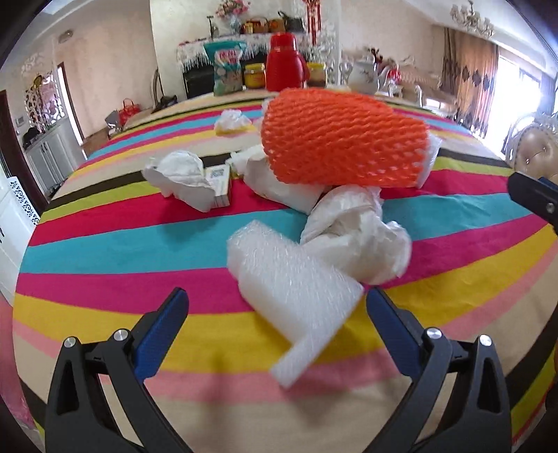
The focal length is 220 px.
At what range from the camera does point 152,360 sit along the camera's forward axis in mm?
64

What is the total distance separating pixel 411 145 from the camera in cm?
10.9

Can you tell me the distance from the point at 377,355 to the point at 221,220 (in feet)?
0.596

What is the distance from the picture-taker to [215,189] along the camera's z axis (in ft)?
0.730

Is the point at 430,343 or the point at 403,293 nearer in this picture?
the point at 430,343

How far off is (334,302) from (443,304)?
11.8 centimetres

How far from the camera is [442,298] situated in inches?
5.26

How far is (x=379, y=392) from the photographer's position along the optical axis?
0.311 feet

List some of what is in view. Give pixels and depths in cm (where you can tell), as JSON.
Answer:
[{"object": "crumpled white plastic bag", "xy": [359, 233], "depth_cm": 11.8}, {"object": "white foam sheet", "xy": [296, 289], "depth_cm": 10.1}, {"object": "orange foam net", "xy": [342, 136]}, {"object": "crumpled tissue", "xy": [181, 178], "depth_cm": 18.7}]

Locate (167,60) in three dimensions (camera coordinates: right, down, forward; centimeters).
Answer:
(-126.0, -191.9, 162.1)

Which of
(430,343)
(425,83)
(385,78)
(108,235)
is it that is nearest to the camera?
(430,343)

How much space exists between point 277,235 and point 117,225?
0.219 meters

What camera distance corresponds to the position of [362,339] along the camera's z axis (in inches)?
4.86

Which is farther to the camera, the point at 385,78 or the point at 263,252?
the point at 385,78

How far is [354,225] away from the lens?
123 mm

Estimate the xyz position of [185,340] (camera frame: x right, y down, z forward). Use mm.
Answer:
(-66, 79, 127)

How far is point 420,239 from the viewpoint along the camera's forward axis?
0.178 meters

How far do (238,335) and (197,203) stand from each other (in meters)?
0.139
